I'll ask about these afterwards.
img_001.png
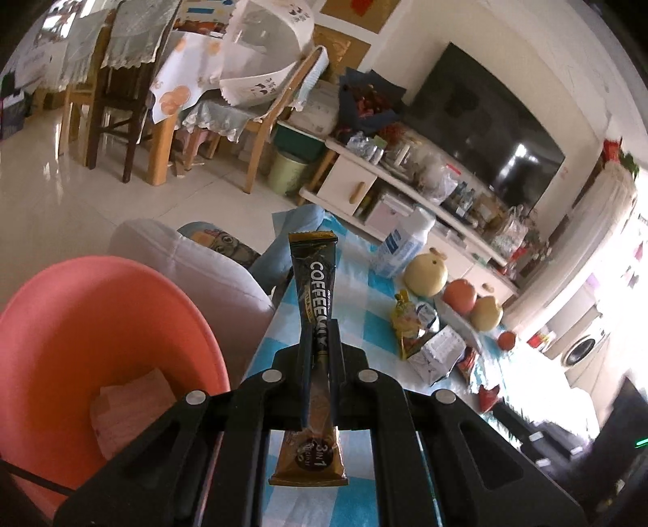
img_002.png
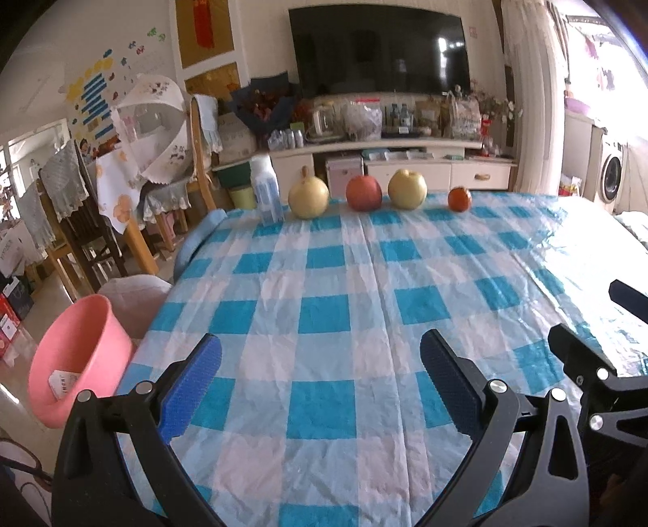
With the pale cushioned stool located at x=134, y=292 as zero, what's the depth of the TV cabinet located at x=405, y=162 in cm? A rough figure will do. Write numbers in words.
Ninety-eight centimetres.

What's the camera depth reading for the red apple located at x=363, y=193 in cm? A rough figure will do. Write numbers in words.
Forty-five centimetres.

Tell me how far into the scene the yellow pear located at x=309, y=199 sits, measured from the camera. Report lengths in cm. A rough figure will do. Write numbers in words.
Forty-five centimetres.

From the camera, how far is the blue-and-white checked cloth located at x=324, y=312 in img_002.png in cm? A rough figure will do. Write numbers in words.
Twenty-seven centimetres.

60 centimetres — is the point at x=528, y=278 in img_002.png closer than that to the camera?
Yes.

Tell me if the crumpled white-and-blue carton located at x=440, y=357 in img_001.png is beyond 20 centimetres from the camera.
Yes.

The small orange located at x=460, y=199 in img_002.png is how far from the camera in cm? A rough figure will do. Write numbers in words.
Forty-three centimetres.

